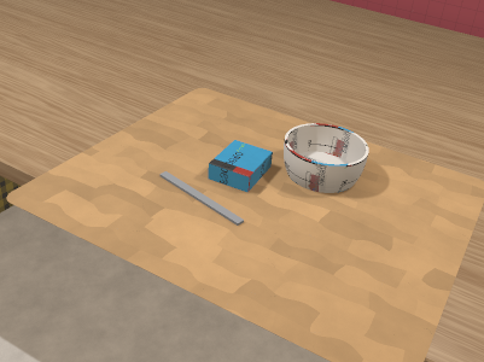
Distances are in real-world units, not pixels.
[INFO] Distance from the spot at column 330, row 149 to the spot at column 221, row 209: 22.5 cm
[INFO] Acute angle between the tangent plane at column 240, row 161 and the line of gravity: 90 deg
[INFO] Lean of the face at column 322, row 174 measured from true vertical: 4 deg
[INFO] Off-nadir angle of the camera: 56 deg
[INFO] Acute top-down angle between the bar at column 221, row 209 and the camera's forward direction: 50 deg
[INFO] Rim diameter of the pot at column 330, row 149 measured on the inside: 11.2 cm
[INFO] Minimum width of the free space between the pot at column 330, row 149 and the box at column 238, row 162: 1.5 cm
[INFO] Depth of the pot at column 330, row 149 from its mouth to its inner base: 4.4 cm
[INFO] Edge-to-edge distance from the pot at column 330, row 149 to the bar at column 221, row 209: 11.4 cm
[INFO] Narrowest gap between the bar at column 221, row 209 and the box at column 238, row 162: 3.4 cm
